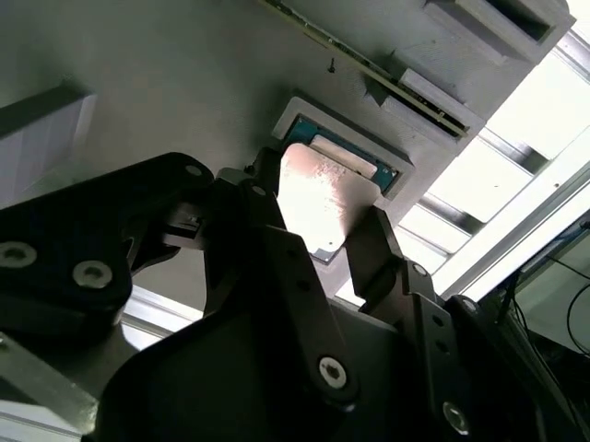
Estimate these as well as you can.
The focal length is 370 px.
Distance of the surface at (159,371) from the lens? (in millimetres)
Approximately 60 millimetres.
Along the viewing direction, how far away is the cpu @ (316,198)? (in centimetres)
It's roughly 15.0 centimetres from the lens.
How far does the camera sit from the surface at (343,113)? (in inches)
It's 5.8 inches away.
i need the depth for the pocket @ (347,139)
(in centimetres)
About 14.1 centimetres.
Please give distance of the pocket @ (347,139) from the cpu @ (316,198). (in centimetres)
~2.6 centimetres
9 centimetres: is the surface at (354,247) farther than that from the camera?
Yes.
